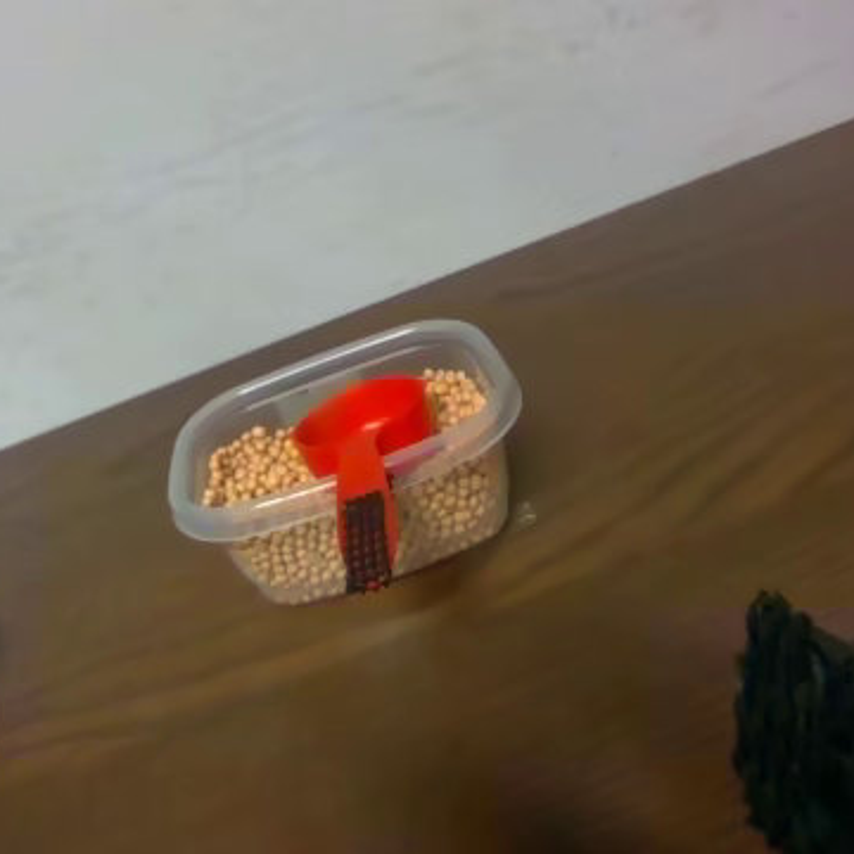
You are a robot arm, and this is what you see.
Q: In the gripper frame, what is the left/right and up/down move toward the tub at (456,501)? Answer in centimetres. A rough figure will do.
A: Move the gripper 5 centimetres to the right and 10 centimetres down.
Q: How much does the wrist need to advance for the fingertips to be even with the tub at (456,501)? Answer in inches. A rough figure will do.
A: That'd be 8 inches.
